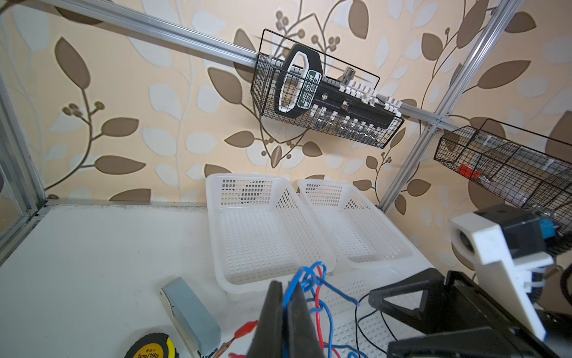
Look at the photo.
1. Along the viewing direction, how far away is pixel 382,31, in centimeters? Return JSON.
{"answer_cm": 55}
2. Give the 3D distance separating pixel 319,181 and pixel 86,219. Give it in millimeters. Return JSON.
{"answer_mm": 668}
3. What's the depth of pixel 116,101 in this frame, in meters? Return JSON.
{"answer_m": 0.45}
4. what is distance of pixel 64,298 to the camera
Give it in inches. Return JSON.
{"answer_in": 14}
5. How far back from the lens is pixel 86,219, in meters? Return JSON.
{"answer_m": 0.48}
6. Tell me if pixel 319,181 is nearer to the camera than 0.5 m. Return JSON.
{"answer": false}
